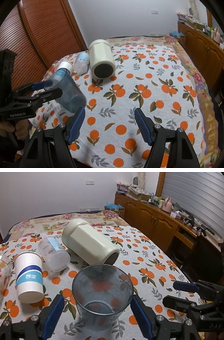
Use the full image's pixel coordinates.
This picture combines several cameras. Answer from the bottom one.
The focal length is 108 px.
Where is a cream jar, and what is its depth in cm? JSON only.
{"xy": [88, 242], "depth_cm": 22.5}
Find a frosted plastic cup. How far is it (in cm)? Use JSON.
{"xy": [54, 254], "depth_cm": 21.4}
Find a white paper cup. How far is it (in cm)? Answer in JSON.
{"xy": [29, 277], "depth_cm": 15.9}
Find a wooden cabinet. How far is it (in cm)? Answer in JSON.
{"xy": [151, 219], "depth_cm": 134.5}
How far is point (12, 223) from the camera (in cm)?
151.8
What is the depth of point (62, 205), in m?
1.770
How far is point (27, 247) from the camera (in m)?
0.297
